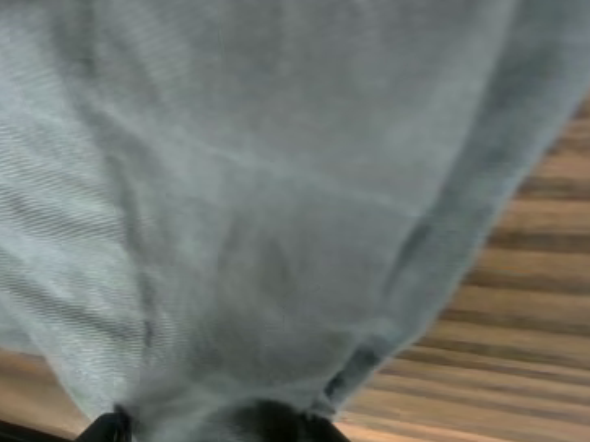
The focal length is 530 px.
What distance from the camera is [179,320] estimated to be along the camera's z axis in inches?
3.16

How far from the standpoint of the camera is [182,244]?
68 mm

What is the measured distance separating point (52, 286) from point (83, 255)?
0.012 m

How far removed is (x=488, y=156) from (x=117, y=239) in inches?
1.82

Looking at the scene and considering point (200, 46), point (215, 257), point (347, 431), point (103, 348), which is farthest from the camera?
point (347, 431)

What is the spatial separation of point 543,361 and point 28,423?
9.32 inches

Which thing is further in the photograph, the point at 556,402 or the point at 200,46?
the point at 556,402

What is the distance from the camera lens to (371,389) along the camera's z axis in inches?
3.91

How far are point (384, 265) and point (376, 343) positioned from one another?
0.064 ft

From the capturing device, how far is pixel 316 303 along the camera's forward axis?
7.2 cm

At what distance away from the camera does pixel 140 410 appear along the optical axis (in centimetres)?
10.1

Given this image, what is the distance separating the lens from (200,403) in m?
0.096

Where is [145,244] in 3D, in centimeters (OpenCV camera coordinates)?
(-2.0, 0.3, 7.0)

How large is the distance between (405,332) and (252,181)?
0.115 ft

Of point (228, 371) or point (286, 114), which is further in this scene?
point (228, 371)

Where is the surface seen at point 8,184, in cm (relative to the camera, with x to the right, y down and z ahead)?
(-3.7, -0.5, 6.4)

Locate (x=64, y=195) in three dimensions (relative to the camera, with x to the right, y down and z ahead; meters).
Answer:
(-0.030, -0.003, 0.064)

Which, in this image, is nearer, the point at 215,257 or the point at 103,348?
the point at 215,257

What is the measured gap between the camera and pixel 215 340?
82 mm

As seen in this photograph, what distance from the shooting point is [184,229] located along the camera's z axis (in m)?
0.066

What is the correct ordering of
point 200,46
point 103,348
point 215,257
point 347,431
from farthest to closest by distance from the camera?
1. point 347,431
2. point 103,348
3. point 215,257
4. point 200,46

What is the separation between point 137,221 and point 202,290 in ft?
0.048

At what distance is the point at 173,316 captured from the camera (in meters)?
0.080
